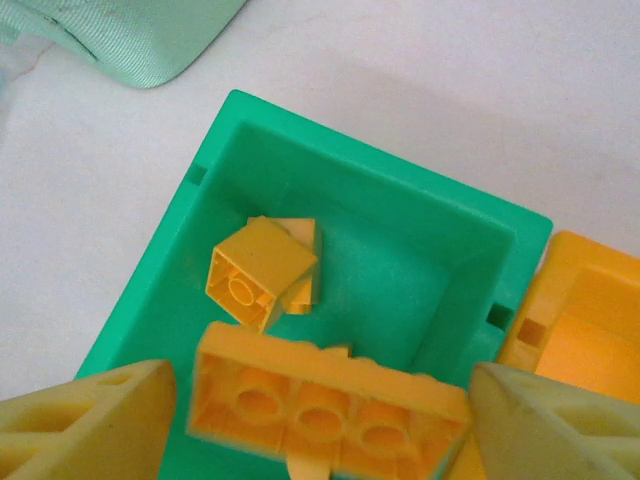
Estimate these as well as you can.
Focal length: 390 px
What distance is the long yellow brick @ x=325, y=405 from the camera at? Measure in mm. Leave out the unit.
87
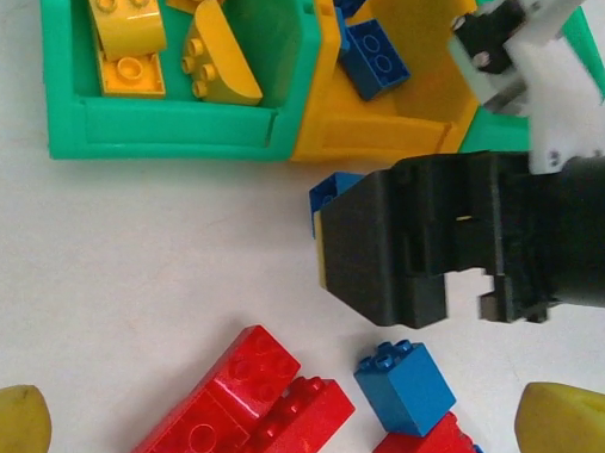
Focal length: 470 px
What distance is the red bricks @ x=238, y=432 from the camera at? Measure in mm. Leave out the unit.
209
